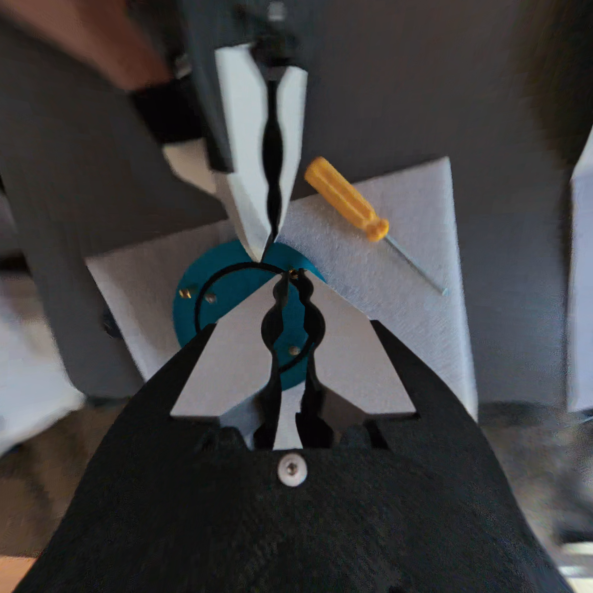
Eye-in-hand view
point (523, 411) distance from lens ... 41 cm
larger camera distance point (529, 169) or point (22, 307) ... point (22, 307)
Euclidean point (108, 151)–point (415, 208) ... 22 cm
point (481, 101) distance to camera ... 16 cm
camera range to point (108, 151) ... 18 cm
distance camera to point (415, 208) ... 18 cm
